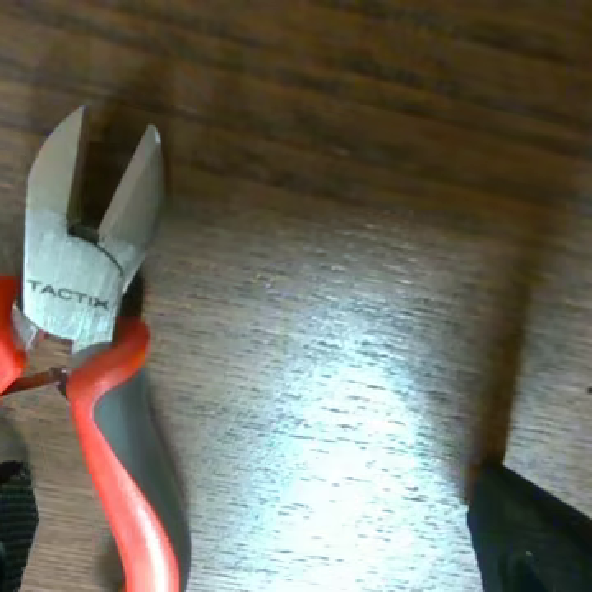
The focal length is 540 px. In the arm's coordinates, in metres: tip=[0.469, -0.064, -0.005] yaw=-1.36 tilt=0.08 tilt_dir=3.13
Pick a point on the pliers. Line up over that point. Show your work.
Pliers: pixel (83, 262)
Where the gripper would land: (244, 476)
Error right in the picture: about -0.019 m
Error up in the picture: about 0.048 m
Picture right, in the arm's axes = (cos(yaw), sin(yaw)) = (cos(-1.36), sin(-1.36)) = (0.209, -0.978)
Picture up, in the arm's axes = (-sin(yaw), cos(yaw)) = (0.978, 0.209)
Move = error right * picture right + error up * picture up = -0.019 * (0.209, -0.978) + 0.048 * (0.978, 0.209) = (0.043, 0.029) m
Target = tip + move = (0.469, -0.064) + (0.043, 0.029) = (0.512, -0.035) m
Length of the move = sqrt(0.043^2 + 0.029^2) = 0.052 m
Lined up to begin with (within 0.02 m)? 0.052 >= 0.02, so no
